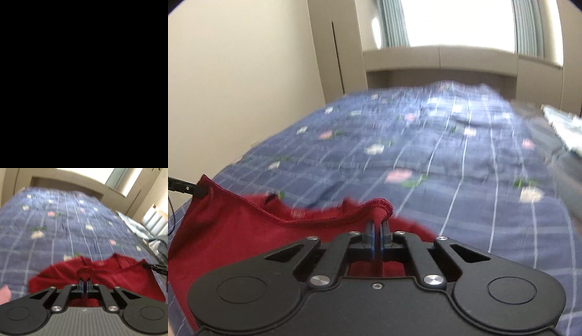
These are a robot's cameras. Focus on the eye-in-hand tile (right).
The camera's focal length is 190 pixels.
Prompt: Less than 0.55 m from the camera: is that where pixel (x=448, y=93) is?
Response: No.

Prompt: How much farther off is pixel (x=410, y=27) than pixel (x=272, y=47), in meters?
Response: 0.45 m.

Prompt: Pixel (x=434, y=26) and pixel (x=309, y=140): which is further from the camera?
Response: Pixel (x=434, y=26).

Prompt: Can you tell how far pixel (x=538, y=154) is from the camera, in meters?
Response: 0.34 m.

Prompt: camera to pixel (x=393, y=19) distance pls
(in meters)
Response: 1.55 m.

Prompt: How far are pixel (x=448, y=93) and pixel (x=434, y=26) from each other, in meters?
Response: 1.43 m.

